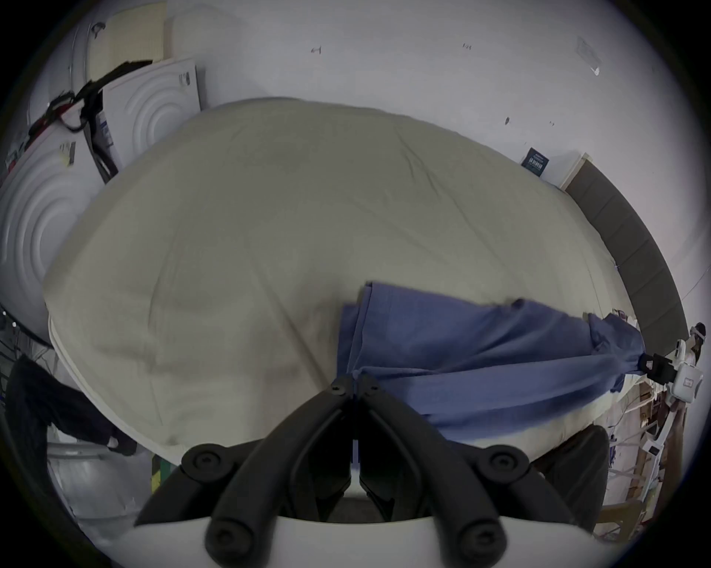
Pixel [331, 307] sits 20.4 centimetres from the camera.
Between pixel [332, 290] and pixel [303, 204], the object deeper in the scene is pixel [303, 204].
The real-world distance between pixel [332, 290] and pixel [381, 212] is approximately 14.2 centimetres.
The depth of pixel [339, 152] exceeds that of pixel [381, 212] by 8.2 centimetres.
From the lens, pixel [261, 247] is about 22.7 centimetres away.
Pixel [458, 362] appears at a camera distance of 18.8 centimetres.
